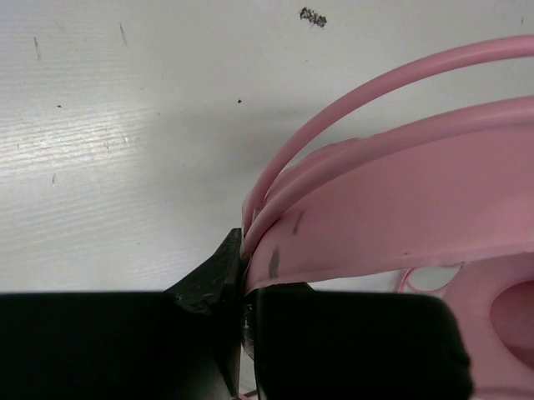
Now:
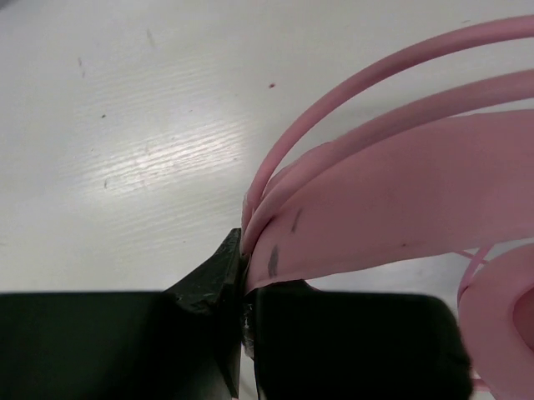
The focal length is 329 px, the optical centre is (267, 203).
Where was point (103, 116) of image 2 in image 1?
[59, 106]
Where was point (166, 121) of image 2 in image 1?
[131, 120]
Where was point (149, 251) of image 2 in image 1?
[99, 252]
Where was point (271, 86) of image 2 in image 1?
[238, 101]
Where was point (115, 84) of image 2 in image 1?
[77, 74]
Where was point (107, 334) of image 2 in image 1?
on the gripper
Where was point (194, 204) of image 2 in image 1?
[153, 206]
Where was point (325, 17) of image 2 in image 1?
[290, 48]
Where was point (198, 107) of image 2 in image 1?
[166, 111]
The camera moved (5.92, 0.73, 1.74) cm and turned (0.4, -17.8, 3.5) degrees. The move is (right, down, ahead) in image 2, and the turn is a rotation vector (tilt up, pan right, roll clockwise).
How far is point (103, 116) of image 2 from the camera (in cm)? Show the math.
Same point in image 1: (59, 106)
Lens distortion: small
Corrected for the turn = (59, 106) rotated by (-0.4, 17.8, -3.5) degrees = (178, 129)
Disparity in x = 178 − 103 = 75 px
Pixels from centre = 178 − 267 = -89 px
Depth = (focal length × move right − pixels from centre × move ahead) / disparity = (329 × 5.92 − (-89) × 1.74) / 75 = (1947.68 − (-154.86)) / 75 = 2102.54 / 75 = 28.0 cm
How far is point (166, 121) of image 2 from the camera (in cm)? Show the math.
Same point in image 1: (131, 120)
Lens distortion: small
Corrected for the turn = (131, 120) rotated by (-0.4, 17.8, -3.5) degrees = (236, 133)
Disparity in x = 236 − 166 = 70 px
Pixels from centre = 236 − 267 = -31 px
Depth = (focal length × move right − pixels from centre × move ahead) / disparity = (329 × 5.92 − (-31) × 1.74) / 70 = (1947.68 − (-53.94)) / 70 = 2001.62 / 70 = 28.6 cm
